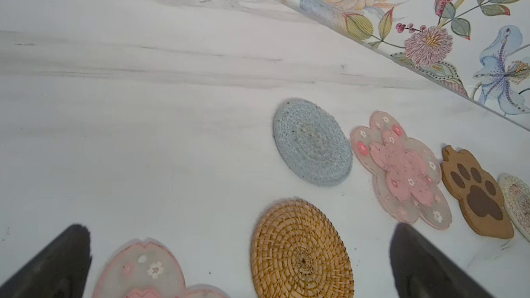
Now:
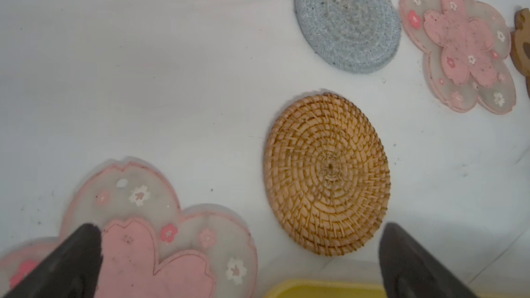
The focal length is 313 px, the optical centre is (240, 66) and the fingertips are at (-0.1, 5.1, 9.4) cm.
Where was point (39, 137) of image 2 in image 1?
[87, 215]
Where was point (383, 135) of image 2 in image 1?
[343, 238]
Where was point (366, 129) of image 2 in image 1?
[330, 231]
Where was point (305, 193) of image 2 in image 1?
[283, 282]
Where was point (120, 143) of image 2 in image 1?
[143, 226]
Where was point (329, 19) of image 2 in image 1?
[298, 143]
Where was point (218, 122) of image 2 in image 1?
[217, 216]
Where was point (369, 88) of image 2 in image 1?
[331, 199]
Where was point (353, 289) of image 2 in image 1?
out of view
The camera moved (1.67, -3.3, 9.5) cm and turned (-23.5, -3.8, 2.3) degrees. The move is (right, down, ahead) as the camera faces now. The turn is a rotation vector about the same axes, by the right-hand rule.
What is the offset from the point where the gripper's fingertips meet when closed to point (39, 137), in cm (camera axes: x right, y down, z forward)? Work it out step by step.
Match in image 1: (87, 215)
Lens distortion: small
Corrected for the turn = (87, 215) rotated by (23.5, 3.8, -2.3) degrees = (128, 79)
Disparity in x = 128 - 39 = 89 px
Pixels from centre = 128 - 240 = -112 px
Depth = (focal length * move right - pixels from centre * move ahead) / disparity = (313 * 1.67 - (-112) * 9.5) / 89 = (522.71 - (-1064)) / 89 = 1586.71 / 89 = 17.8 cm
Right of the camera: about -11.5 cm
Down from the camera: about 3.8 cm
From the fingertips = (right, down, depth) - fingertips = (-11.5, 3.8, 17.8) - (-0.1, 5.1, 9.4) = (-11.4, -1.3, 8.4) cm
Would the fingertips close on that exact spot? no
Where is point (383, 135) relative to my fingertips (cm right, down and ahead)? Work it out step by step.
Match in image 1: (343, 238)
Lens distortion: small, but non-square pixels can throw off triangulation
Depth by eye: about 26.2 cm
Right of the camera: about 12.0 cm
Down from the camera: about 5.5 cm
From the fingertips = (right, down, depth) - fingertips = (12.0, 5.5, 26.2) - (-0.1, 5.1, 9.4) = (12.1, 0.4, 16.8) cm
Would the fingertips close on that exact spot? no
